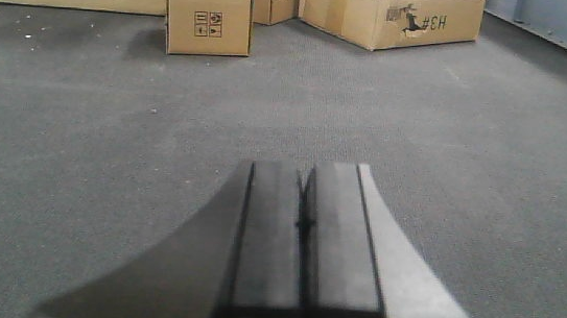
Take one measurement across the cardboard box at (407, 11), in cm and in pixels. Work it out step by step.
Actual size ≈ 32.6 cm
Opposite edges: (299, 11), (481, 11)
Size in pixels = 481 - 299 = 182 px
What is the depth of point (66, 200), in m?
0.371
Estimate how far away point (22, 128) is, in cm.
47.2
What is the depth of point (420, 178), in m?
0.446
